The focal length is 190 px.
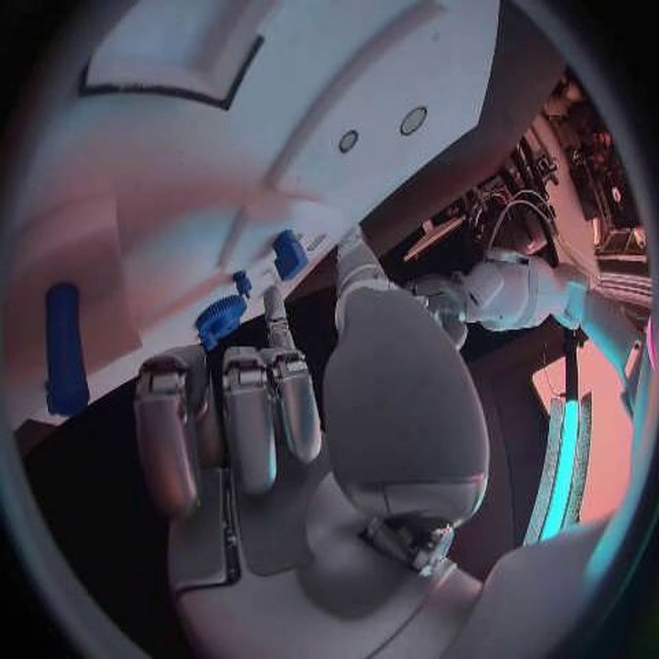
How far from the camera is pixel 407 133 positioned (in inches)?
3.67

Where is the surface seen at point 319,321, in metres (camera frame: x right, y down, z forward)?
(-0.033, -0.033, 1.015)

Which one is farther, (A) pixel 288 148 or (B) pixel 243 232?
(B) pixel 243 232

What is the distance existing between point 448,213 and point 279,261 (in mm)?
1576

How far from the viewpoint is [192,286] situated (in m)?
0.120

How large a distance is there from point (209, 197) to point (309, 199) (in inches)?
2.66

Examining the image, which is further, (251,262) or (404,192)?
(404,192)

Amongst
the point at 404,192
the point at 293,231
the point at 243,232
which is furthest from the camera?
the point at 404,192

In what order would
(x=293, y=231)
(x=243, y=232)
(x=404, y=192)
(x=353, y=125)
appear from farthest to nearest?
(x=404, y=192), (x=293, y=231), (x=243, y=232), (x=353, y=125)

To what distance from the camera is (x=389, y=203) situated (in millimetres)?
213

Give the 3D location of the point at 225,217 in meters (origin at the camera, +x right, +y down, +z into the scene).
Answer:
(-0.057, -0.051, 0.089)

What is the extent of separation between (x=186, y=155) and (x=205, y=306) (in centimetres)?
13.9

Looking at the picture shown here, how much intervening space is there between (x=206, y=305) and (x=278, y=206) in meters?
0.115

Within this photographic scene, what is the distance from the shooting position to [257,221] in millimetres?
102

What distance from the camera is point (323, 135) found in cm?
7.0

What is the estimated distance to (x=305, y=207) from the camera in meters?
0.123

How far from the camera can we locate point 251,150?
0.064 meters

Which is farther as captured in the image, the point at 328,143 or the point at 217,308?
the point at 217,308

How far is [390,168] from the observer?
131 mm

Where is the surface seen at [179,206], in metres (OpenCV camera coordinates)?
(-0.067, -0.045, 0.062)

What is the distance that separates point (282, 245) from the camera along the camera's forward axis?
5.18 inches

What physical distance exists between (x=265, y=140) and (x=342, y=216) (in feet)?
0.385
